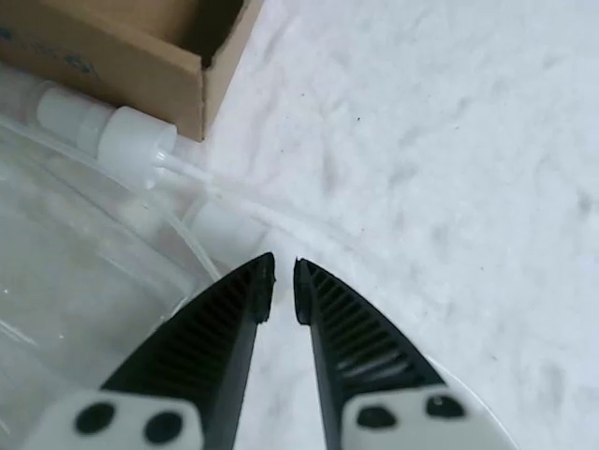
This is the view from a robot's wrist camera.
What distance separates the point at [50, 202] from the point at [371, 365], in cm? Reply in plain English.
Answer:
The distance of the point at [50, 202] from the point at [371, 365] is about 12.5 cm.
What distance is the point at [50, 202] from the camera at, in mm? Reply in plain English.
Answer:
From the lens, the point at [50, 202] is about 150 mm away.
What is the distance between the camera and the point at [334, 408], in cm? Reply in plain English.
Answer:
The distance between the lens and the point at [334, 408] is 8.2 cm.
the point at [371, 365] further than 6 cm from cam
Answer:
yes
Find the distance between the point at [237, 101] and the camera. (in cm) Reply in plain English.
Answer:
The estimated depth of the point at [237, 101] from the camera is 17.1 cm.
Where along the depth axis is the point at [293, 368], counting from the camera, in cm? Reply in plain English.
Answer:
In this image, the depth of the point at [293, 368] is roughly 15.5 cm.
